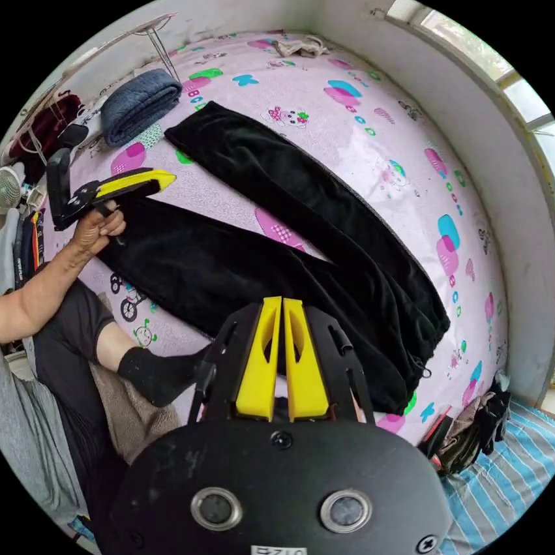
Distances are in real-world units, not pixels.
Question: dist the spot at x=322, y=206 to the spot at x=338, y=175?
Answer: 14.4 centimetres

Question: From this vantage point, how far off is the spot at x=288, y=250?
Answer: 45.5 centimetres

Question: Please estimate how far the spot at x=308, y=250 lies from the spot at x=288, y=250.
Answer: 7.2 centimetres

Question: Give me the range from the camera to the spot at x=408, y=396.
Answer: 46.4 centimetres

Question: Give me the depth of the spot at x=249, y=197.
Answer: 49.1 centimetres

Question: Say the depth of the spot at x=322, y=206.
Answer: 51.6 centimetres

Question: distance camera the spot at x=338, y=175
Answer: 53.7 centimetres

